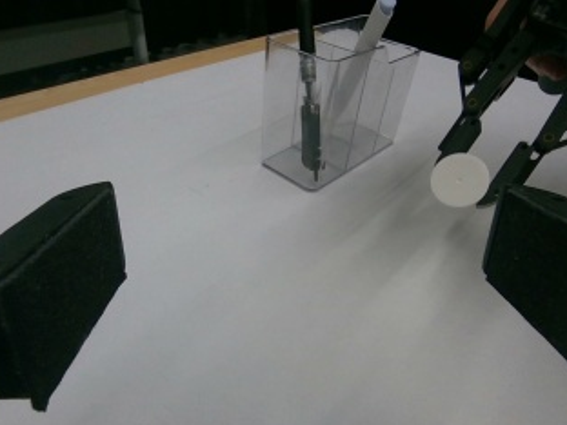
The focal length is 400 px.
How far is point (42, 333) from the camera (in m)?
0.066
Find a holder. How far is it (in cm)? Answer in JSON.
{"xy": [340, 98], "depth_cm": 26.5}
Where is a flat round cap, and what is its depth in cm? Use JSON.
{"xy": [460, 180], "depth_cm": 20.1}
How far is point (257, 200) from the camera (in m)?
0.297
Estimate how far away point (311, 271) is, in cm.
24.4
